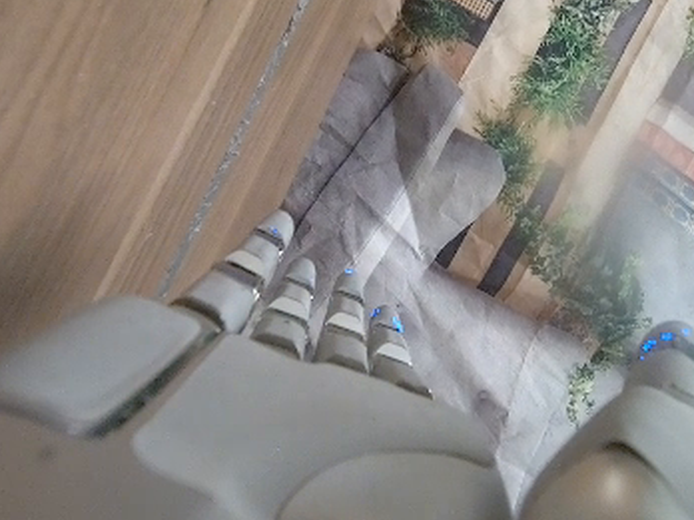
**Between point (x=375, y=190) and point (x=679, y=297), what's the distance, in millimeters?**
452 mm

**Work out how far point (x=294, y=140) is from the camera's viewpoint. Answer in millimeters.**
515 mm

**Which is nearer to us in this shot, point (x=130, y=70) or point (x=479, y=30)?**
Point (x=130, y=70)

**For the log: distance between point (x=479, y=30) and point (x=294, y=140), in millimeters?**
309 mm

**Guess how far point (x=379, y=94) is from the lens. Answer in millimeters.**
621 mm

**Give me the range from the camera to point (x=353, y=142). Answer in millimeters.**
622 mm

**Give the depth of point (x=375, y=190) relative to the camera. Answer in millimeters.**
624 mm

**How far is point (x=679, y=297) from where the picture was taken, in millimeters?**
594 mm

